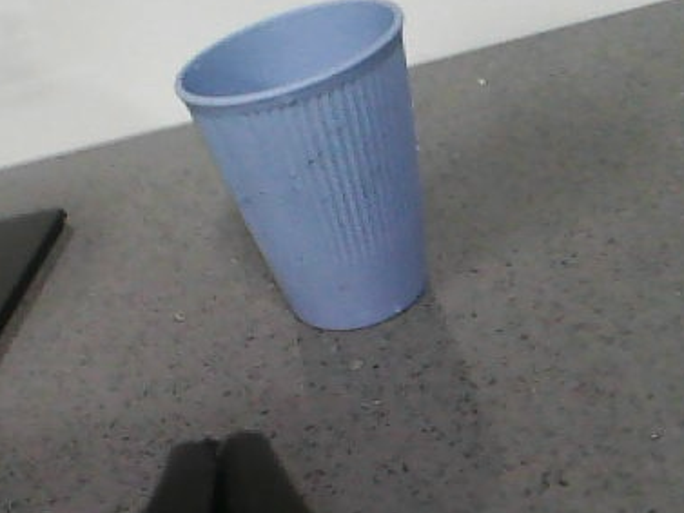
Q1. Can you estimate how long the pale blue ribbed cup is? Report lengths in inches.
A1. About 4.8 inches.

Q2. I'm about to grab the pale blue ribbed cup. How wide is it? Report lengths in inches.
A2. About 2.7 inches.

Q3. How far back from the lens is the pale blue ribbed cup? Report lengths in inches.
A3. About 11.1 inches.

